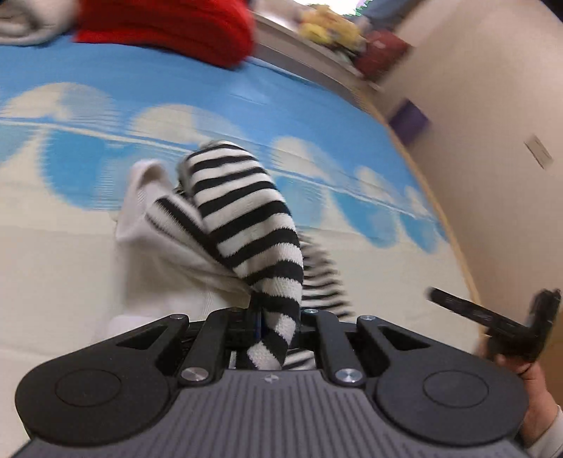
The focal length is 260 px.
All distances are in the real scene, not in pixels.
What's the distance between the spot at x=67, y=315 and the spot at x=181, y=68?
0.674 meters
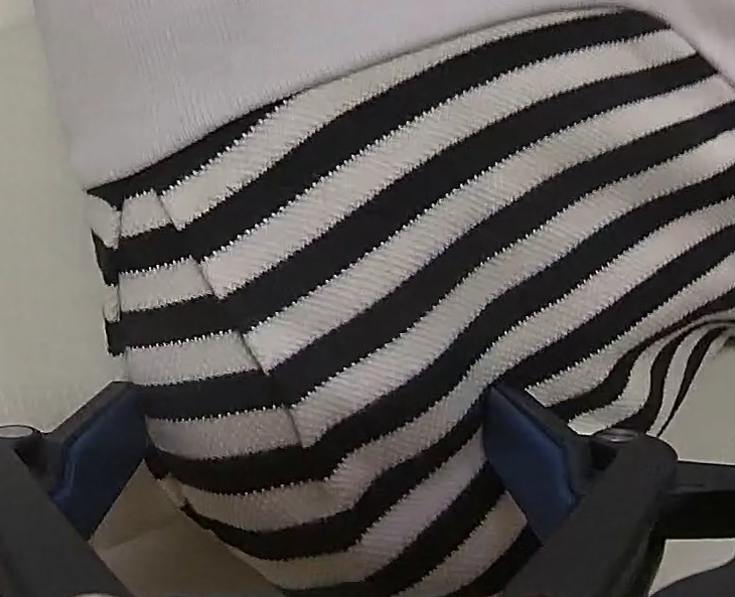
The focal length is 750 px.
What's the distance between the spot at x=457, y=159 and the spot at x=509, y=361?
0.041 meters
